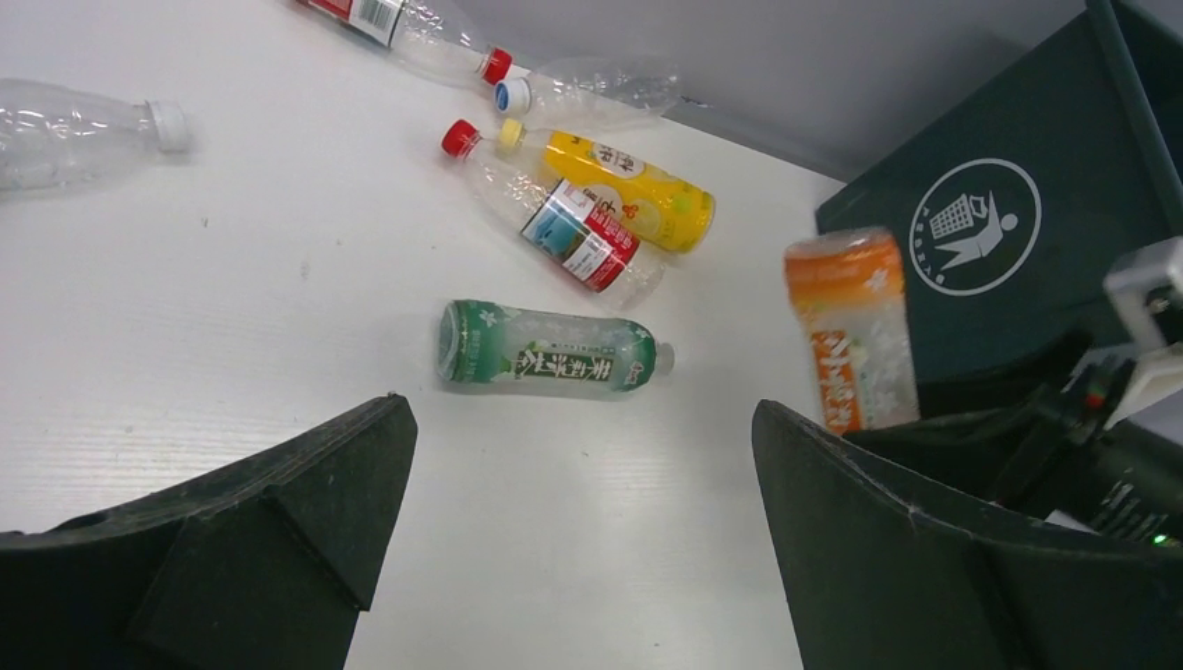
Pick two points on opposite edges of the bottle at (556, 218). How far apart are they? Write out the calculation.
Physical span ≈ 22.4 cm
Edge pixels: (448, 131), (649, 293)
Span in the image = √((649 − 448)² + (293 − 131)²) = 258 px
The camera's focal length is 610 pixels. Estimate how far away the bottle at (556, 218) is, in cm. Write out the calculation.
Depth = focal length × physical span / span in the image = 610 × 22.4 / 258 = 53.0 cm
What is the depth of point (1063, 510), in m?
0.284
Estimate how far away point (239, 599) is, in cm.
7.8
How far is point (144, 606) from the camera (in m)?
0.062
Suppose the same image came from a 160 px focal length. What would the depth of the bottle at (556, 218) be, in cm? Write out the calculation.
Depth = focal length × physical span / span in the image = 160 × 22.4 / 258 = 13.9 cm
